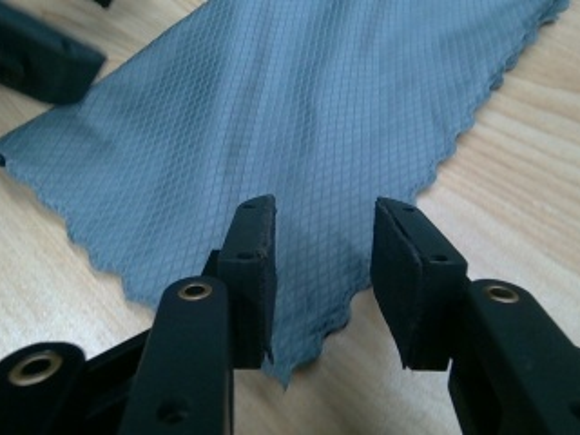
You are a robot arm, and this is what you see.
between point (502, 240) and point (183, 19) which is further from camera point (183, 19)
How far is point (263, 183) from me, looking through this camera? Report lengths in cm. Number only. 12.9
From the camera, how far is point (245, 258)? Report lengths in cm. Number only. 7.2
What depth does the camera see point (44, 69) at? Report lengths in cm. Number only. 10.9
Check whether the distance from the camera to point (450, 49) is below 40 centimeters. Yep.
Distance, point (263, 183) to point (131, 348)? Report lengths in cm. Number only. 7.4
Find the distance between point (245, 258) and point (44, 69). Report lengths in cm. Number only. 8.6
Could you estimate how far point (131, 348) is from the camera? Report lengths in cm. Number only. 6.4
